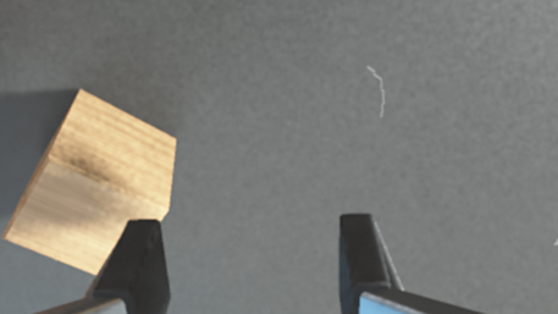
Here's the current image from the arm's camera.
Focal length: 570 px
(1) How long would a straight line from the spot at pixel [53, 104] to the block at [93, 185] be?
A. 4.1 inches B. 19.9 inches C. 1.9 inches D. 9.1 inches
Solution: C. 1.9 inches
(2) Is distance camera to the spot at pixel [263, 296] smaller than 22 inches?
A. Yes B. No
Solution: A. Yes
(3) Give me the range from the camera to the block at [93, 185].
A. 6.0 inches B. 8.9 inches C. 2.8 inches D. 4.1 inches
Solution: A. 6.0 inches
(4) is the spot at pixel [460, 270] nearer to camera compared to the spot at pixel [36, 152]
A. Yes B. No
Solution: B. No
